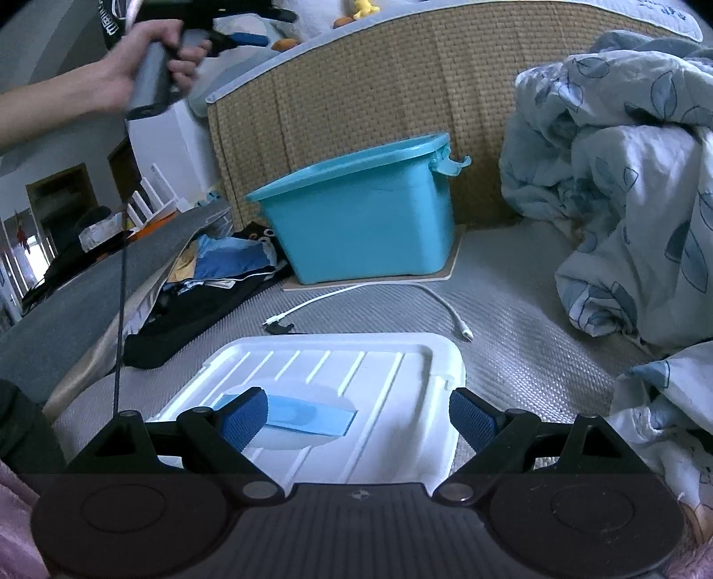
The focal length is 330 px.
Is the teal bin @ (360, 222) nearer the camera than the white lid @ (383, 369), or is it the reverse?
the white lid
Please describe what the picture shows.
A black two-jawed gripper faces a pale plastic lid, a white cable and a teal storage bin on a woven mat, with leaf-patterned bedding on the right, clothes on the left, and a hand holding a device at the upper left.
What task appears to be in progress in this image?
Possibly handling a storage bin and lid
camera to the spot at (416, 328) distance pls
31 cm
